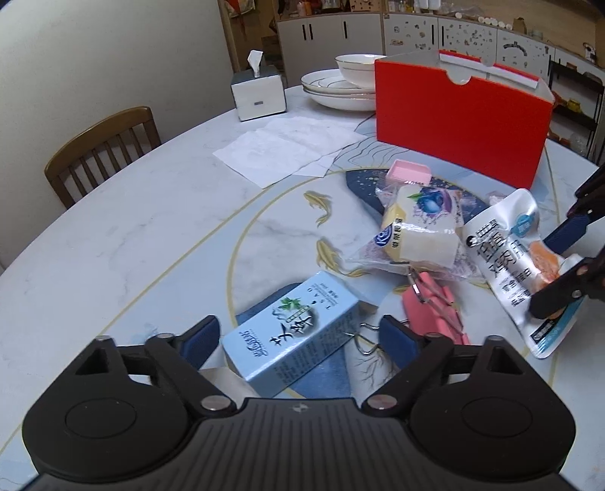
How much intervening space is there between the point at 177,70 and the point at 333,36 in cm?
147.6

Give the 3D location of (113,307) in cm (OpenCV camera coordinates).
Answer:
(-15.8, 4.7, 20.0)

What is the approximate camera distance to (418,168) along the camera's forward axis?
0.889 feet

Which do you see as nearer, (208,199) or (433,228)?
(433,228)

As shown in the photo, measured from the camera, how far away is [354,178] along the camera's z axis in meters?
0.28

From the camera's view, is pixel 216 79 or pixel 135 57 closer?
pixel 135 57

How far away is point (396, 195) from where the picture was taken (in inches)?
7.23

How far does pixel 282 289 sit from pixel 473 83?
0.27 meters

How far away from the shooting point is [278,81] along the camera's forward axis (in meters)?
0.41

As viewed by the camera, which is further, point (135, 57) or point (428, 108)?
point (135, 57)

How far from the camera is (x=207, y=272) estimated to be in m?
0.21

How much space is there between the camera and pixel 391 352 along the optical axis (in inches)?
4.74

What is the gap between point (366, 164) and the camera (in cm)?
29.6

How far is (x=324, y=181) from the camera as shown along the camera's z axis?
0.920 feet

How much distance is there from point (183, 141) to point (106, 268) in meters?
0.29

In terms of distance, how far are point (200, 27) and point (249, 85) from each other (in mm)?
887

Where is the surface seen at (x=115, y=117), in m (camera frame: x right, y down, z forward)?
(-0.642, -0.470, 0.751)

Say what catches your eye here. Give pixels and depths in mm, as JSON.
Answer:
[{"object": "round marble table", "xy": [151, 227], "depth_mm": 269}, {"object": "wooden chair", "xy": [96, 139], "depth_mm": 751}, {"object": "light blue carton", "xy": [291, 332], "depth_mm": 134}, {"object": "tissue box", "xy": [259, 94], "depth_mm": 423}, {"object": "bowl", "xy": [359, 71], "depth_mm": 365}]
